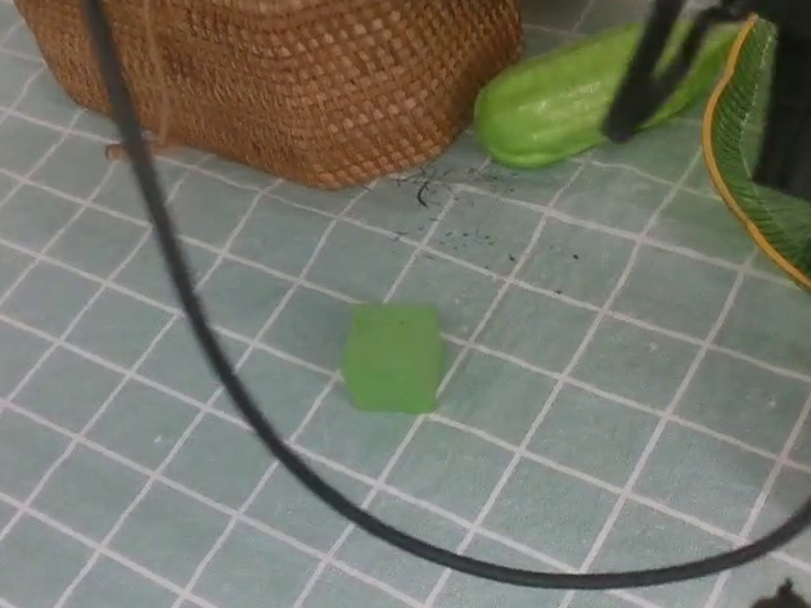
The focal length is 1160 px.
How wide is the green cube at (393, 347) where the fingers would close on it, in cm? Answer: Maybe 4.3 centimeters.
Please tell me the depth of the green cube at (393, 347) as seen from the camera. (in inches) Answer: Close to 19.4 inches.
